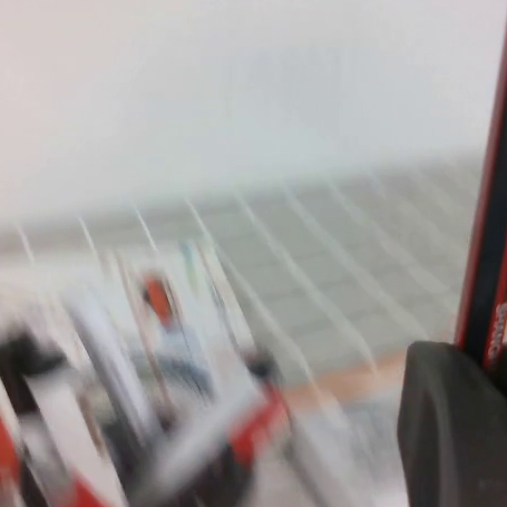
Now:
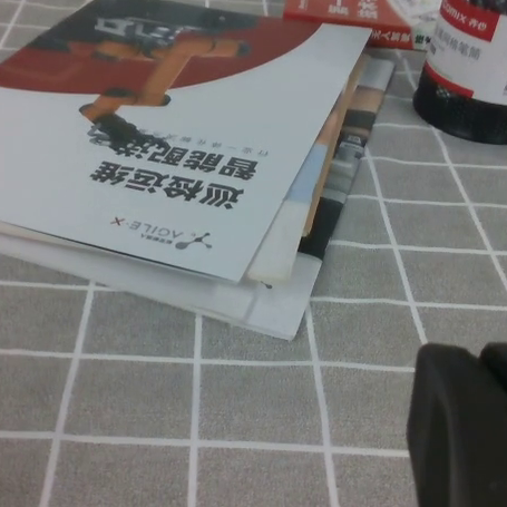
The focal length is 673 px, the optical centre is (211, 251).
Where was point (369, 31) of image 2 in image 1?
out of view
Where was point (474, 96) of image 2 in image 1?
out of view
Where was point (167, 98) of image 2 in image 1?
out of view
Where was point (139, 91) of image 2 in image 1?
out of view
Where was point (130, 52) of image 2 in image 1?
out of view
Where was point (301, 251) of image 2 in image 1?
out of view
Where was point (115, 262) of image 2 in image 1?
out of view
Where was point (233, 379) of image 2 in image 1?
out of view
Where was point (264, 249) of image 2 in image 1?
out of view
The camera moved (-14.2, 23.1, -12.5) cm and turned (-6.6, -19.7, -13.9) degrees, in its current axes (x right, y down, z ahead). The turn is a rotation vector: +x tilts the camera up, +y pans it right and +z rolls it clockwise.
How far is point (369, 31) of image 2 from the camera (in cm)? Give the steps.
Same point in image 1: out of view, so can't triangulate
Depth by eye ≈ 47.7 cm
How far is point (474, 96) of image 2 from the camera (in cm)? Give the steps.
Same point in image 1: out of view, so can't triangulate
Depth by eye ≈ 39.2 cm
